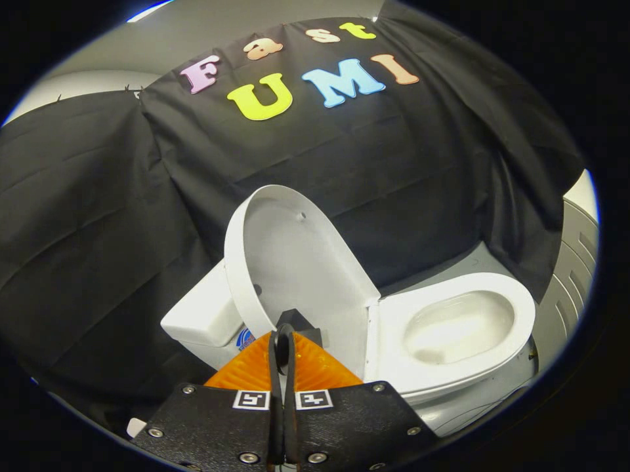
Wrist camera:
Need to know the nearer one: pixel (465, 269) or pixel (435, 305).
pixel (435, 305)

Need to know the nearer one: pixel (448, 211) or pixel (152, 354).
pixel (152, 354)

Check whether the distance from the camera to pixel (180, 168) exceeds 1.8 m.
no

